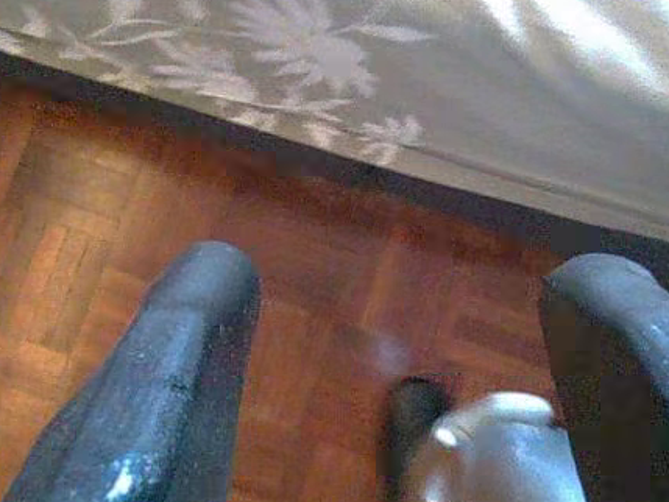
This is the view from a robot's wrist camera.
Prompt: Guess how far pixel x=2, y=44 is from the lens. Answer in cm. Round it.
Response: 50 centimeters

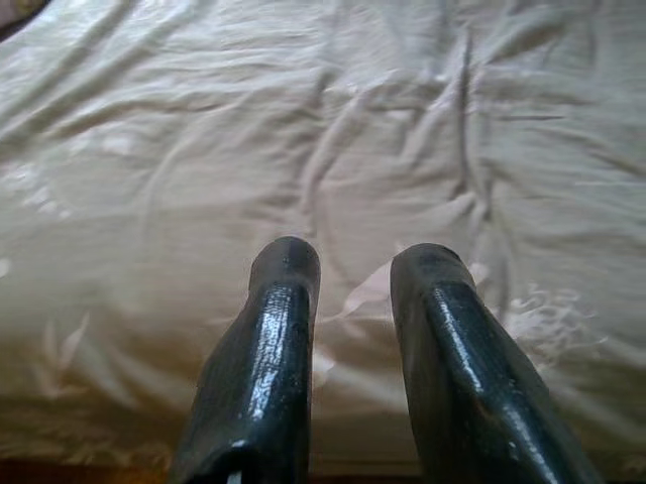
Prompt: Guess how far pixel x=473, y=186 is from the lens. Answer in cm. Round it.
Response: 33 centimeters

